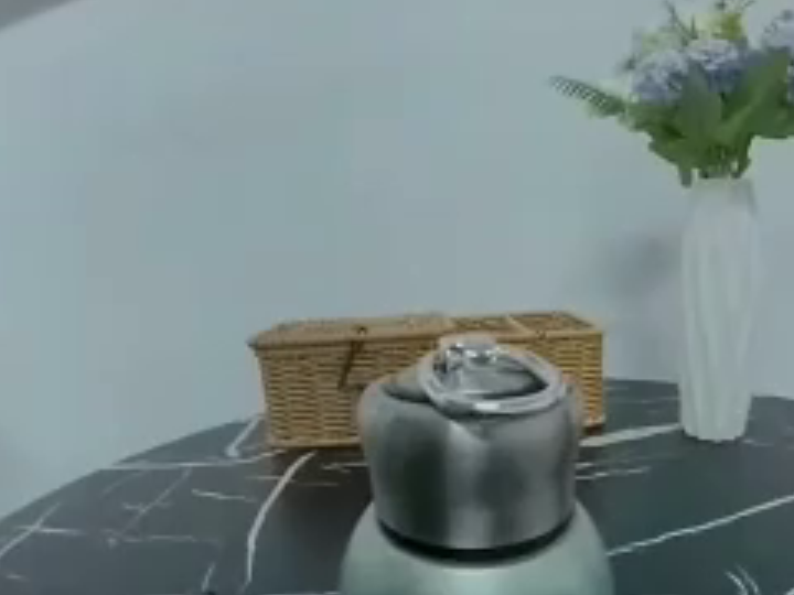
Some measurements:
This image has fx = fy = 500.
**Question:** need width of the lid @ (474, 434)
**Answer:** 47 millimetres or so.

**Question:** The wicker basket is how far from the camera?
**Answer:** The depth is 425 millimetres.

